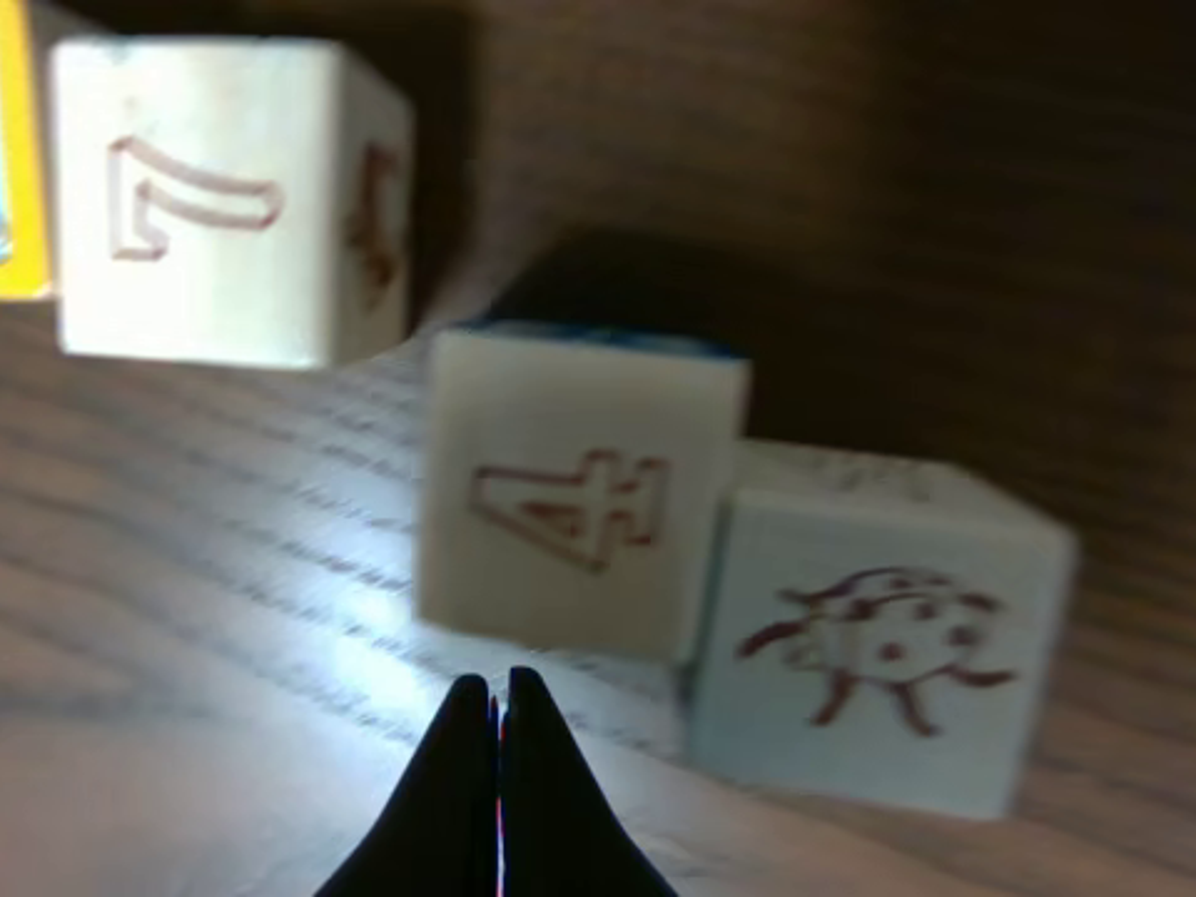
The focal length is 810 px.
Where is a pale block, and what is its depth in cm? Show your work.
Position in the image: (893, 581)
Edges: (713, 600), (1047, 657)
Size in the image = √((1047 − 713)² + (657 − 600)²) = 339 px
Actual size ≈ 3.1 cm
Distance = focal length × actual size ÷ size in the image = 810 × 3.1 ÷ 339 = 7.4 cm
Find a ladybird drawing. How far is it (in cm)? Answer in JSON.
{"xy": [893, 631], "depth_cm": 7.5}
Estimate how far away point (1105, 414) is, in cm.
9.6
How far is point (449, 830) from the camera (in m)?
0.061
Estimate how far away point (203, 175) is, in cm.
7.6
